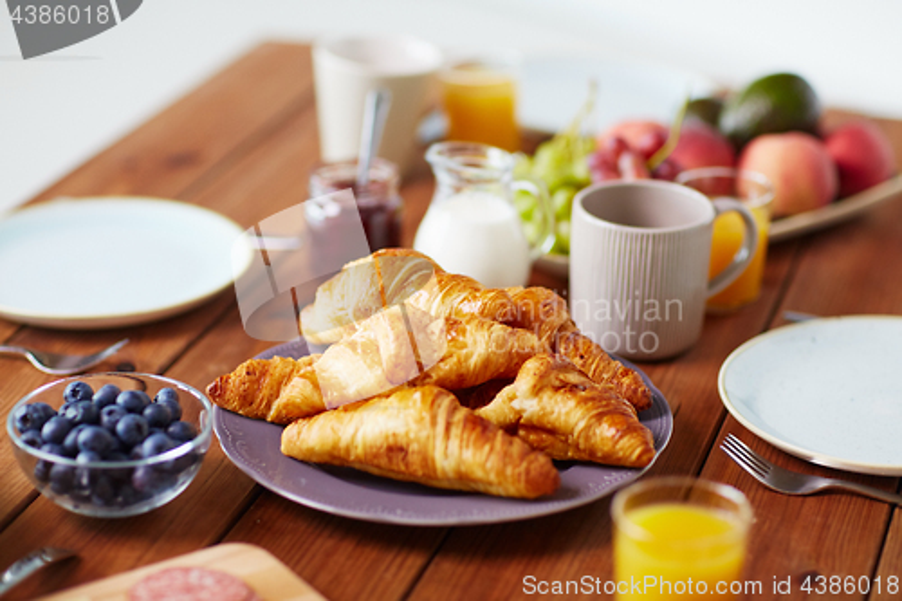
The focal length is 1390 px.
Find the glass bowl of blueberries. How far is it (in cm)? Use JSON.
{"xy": [110, 441], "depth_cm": 75.5}
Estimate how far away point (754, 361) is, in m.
0.927
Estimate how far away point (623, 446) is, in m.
0.778
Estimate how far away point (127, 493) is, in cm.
75.8
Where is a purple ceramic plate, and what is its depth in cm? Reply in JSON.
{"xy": [412, 497], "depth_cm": 76.8}
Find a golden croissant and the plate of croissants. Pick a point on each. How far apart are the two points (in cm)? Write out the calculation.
Golden croissant: pixel (377, 365), depth ≈ 80.1 cm
Plate of croissants: pixel (439, 401), depth ≈ 76.9 cm
Gap across the image ≈ 4.0 cm
Depth gap = 80.1 − 76.9 = 3.2 cm
Straight-line distance = √(gap across the image² + depth gap²) = √(4.0² + 3.2²) = 5.1 cm
